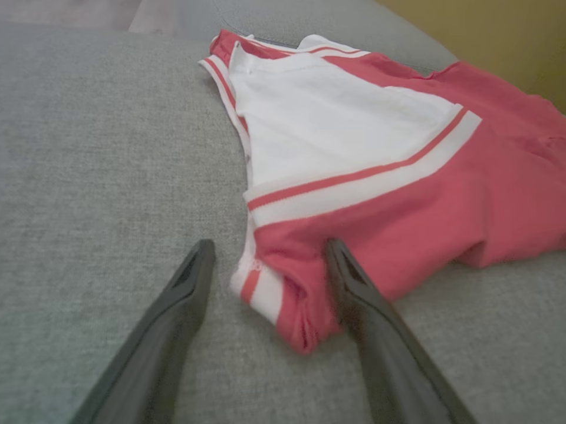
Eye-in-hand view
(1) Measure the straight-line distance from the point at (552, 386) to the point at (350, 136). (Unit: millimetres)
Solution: Roughly 130 mm in a straight line.
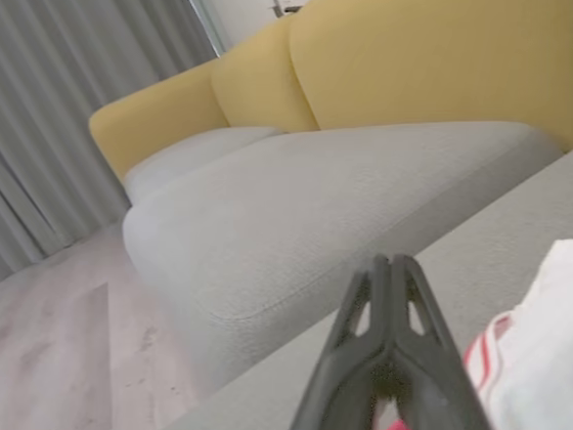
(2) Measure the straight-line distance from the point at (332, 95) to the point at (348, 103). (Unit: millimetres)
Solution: Roughly 94 mm in a straight line.
